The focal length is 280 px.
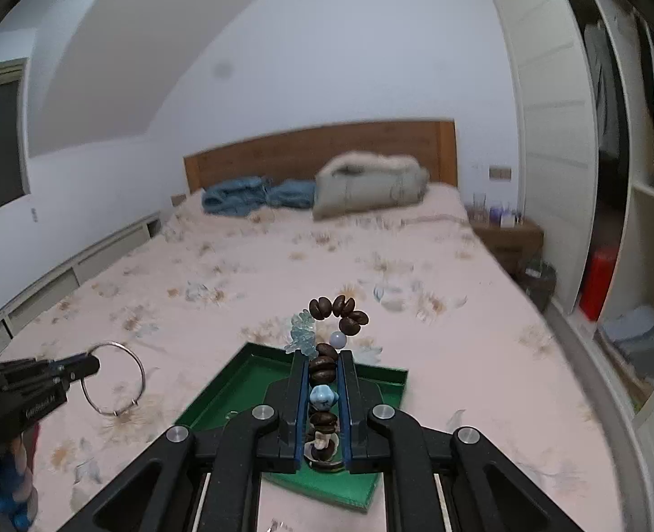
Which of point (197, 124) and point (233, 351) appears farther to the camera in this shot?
point (197, 124)

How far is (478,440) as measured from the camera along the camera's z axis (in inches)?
2.29

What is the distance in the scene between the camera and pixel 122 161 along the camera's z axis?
164.2 cm

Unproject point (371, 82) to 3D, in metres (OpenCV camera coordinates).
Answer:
(0.273, -1.130, 1.427)

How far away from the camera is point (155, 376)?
45.1 centimetres

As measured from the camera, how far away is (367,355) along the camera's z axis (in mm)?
470

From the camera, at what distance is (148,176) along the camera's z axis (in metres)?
1.940

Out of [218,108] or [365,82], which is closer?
[365,82]

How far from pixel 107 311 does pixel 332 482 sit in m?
0.910

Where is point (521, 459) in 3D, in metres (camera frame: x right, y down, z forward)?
(0.252, 0.239, 0.223)

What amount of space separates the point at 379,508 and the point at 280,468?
0.280 meters

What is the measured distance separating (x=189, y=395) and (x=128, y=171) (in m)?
2.130

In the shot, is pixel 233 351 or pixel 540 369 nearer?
pixel 540 369

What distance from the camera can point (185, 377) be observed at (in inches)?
17.65

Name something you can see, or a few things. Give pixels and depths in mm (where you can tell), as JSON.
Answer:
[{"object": "silver bangle", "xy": [141, 375]}, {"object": "green tray", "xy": [244, 383], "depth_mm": 440}]

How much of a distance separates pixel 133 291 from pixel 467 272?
1.128 metres

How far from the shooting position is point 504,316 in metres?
0.507

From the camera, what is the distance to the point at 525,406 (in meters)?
0.297
